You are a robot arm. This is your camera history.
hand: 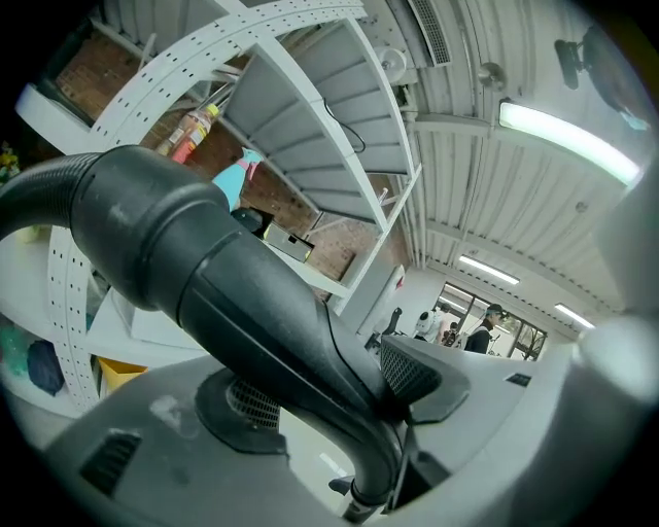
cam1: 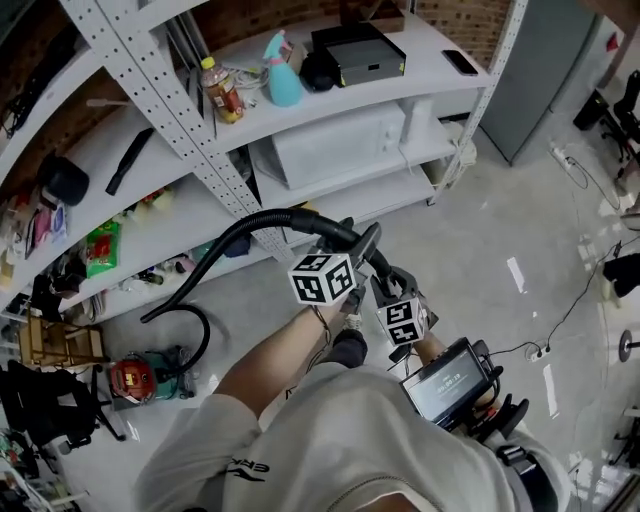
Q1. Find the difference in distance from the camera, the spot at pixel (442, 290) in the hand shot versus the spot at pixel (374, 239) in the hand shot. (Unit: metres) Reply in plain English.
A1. It's 1.52 meters deeper.

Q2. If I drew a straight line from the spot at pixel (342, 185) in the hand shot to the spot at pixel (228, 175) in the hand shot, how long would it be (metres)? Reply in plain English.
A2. Roughly 0.55 meters.

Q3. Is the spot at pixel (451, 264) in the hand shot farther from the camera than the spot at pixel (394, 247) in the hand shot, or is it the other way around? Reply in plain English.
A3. The spot at pixel (451, 264) in the hand shot.

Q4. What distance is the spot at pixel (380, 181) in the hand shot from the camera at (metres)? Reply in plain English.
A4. About 1.80 meters from the camera.

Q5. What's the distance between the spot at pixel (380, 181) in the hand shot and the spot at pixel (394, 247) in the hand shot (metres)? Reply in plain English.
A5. Roughly 1.52 meters.

